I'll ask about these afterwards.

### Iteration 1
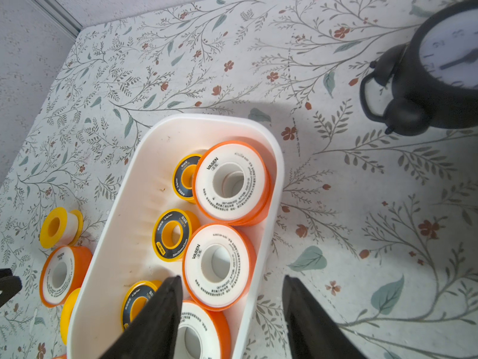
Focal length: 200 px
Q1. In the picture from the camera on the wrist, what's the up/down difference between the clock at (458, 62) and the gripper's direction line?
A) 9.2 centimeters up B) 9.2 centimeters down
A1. A


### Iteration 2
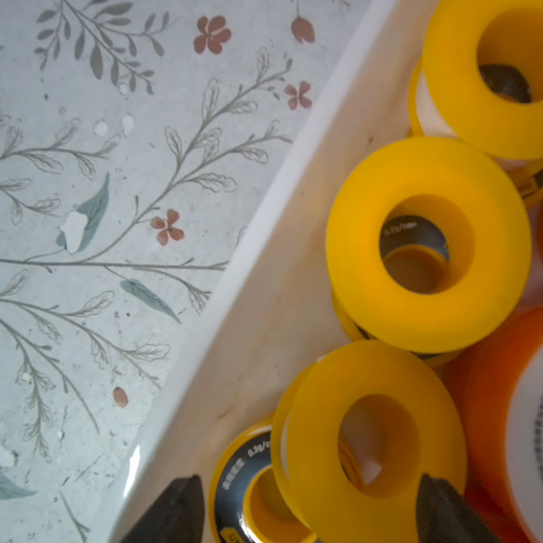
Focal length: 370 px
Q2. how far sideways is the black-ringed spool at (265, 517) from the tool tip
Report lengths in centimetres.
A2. 1.6 centimeters to the left

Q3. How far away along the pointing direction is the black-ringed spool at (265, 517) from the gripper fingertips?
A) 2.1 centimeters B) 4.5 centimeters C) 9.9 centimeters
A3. A

